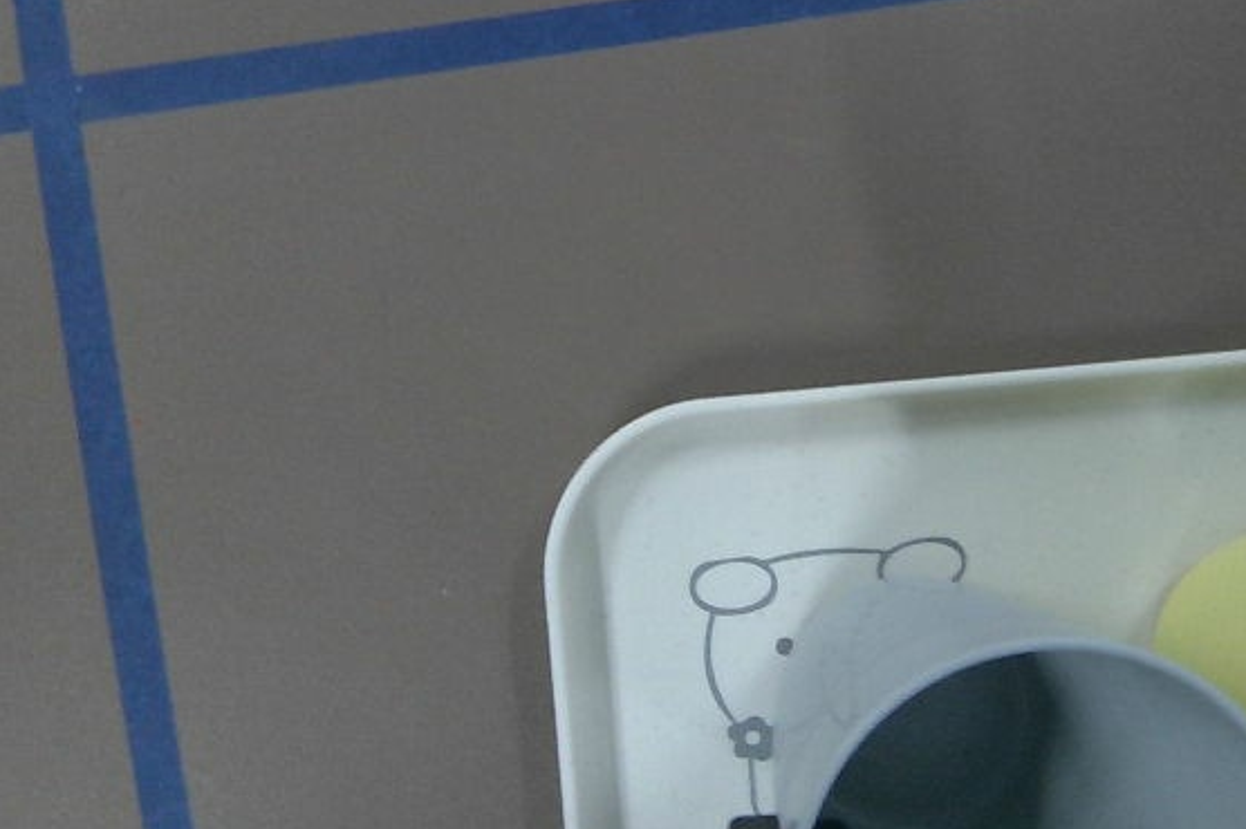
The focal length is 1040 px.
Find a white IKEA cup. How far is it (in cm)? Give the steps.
Location: (951, 718)
Endpoints: (774, 715), (1244, 715)
Size in pixels = 1244 - 774 = 470 px
Real size ≈ 9.4 cm
Depth = focal length · real size / size in pixels = 1040 · 9.4 / 470 = 20.8 cm
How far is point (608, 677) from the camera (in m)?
0.22
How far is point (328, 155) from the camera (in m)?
0.22
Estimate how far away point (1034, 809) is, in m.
0.21
